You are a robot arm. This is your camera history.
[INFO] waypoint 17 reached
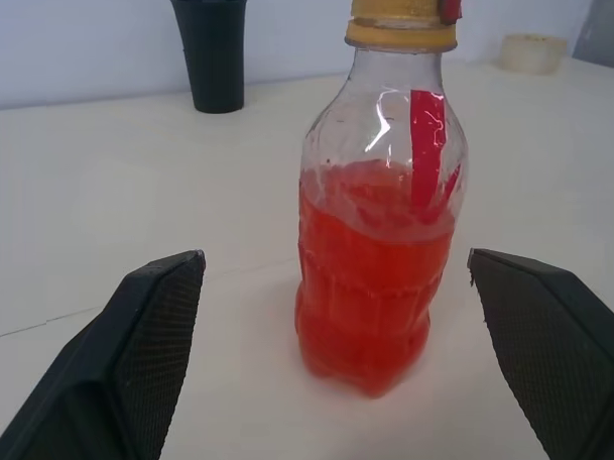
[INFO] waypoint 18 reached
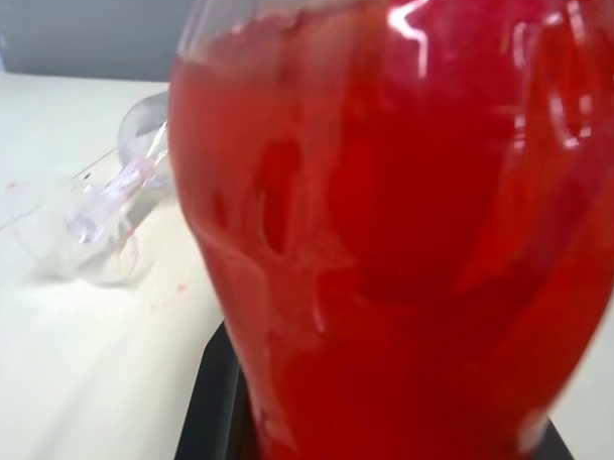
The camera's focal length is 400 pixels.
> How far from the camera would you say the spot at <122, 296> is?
0.256 m
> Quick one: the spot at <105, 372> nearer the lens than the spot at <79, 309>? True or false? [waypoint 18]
true
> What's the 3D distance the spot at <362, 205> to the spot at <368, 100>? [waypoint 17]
0.032 m
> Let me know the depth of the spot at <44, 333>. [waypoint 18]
0.234 m
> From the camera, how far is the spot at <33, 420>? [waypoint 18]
0.192 m
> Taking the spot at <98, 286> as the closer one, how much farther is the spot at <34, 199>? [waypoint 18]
0.084 m
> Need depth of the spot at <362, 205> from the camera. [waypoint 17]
0.126 m
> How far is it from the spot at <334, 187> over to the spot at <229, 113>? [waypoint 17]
0.401 m
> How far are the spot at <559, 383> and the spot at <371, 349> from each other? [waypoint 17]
0.099 m
